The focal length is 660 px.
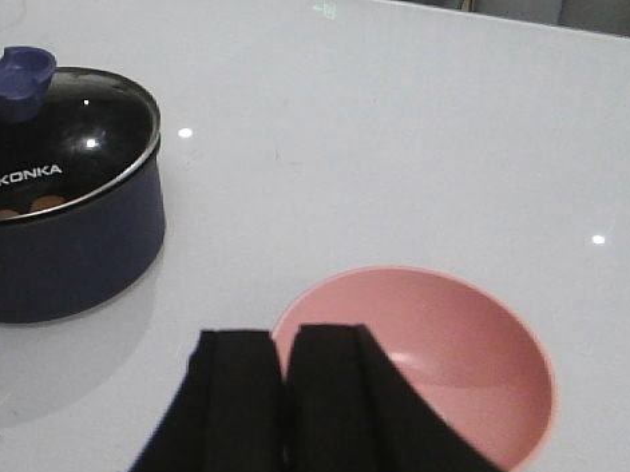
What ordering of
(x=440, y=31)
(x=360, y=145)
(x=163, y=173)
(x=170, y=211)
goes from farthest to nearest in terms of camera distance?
(x=440, y=31) > (x=360, y=145) > (x=163, y=173) > (x=170, y=211)

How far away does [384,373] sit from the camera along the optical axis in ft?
0.33

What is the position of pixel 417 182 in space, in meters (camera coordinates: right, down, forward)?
(0.084, -0.044, 0.542)

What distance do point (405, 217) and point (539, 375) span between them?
19.4 centimetres

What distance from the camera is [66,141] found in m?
0.40

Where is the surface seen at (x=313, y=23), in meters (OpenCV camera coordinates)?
(-0.001, -0.260, 0.796)

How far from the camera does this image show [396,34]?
77.1 cm

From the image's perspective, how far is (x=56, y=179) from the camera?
1.225ft

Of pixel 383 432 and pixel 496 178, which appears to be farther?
pixel 496 178

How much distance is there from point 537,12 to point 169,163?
2.287 feet

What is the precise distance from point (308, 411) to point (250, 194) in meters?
0.44

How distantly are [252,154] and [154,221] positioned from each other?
0.503ft

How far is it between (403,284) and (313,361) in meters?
0.27

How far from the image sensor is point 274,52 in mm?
732

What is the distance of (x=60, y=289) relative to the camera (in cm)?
39.4

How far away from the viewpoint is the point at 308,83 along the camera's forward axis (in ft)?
2.21

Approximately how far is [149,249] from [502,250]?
24.7 centimetres

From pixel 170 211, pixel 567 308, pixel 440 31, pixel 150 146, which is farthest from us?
pixel 440 31

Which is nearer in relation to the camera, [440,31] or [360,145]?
[360,145]

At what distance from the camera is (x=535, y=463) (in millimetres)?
352

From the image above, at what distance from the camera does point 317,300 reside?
0.36 metres

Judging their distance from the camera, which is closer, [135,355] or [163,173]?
[135,355]

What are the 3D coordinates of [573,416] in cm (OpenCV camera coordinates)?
(13.8, 9.7, 37.5)
